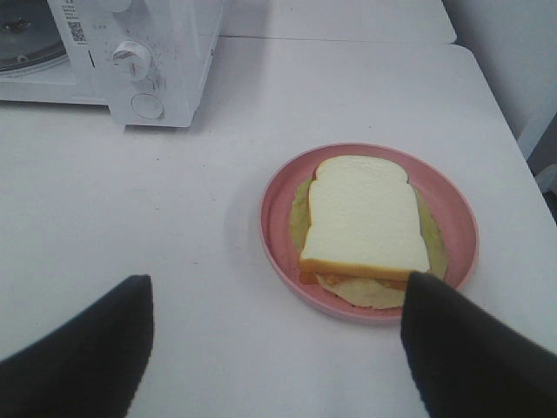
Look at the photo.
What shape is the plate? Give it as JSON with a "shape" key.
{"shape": "round"}
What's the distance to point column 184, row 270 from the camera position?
41.2 cm
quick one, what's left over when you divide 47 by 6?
A remainder of 5
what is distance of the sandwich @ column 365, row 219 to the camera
39.3 cm
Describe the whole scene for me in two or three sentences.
A sandwich on white sliced bread sits on a pink plate on a white surface. At the top left is part of a white appliance with a dial, which looks like a microwave. Two dark gripper fingers show at the bottom edge.
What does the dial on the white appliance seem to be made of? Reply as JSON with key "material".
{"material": "plastic"}
